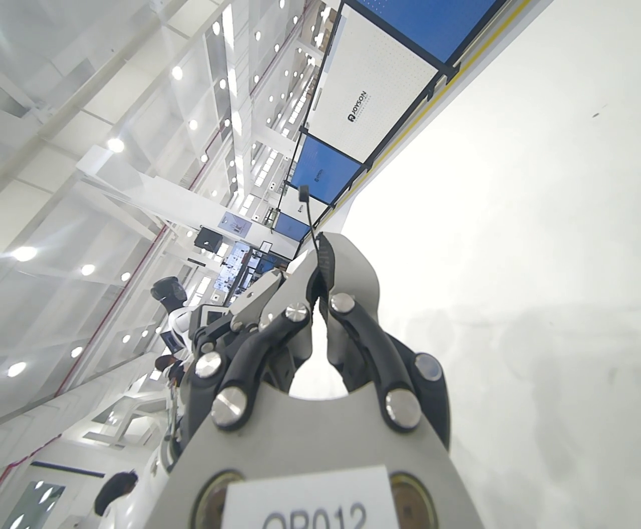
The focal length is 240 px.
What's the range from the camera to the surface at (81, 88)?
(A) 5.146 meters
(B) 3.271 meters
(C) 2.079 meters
B
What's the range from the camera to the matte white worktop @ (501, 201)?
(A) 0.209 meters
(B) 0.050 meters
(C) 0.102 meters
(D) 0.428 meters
A
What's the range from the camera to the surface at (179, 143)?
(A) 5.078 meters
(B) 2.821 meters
A
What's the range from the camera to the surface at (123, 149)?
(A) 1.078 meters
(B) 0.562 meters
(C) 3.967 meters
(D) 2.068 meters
C
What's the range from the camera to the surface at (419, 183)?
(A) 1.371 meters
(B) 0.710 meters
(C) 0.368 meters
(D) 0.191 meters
C
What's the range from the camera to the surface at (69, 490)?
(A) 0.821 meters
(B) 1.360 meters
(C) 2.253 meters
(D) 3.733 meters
D
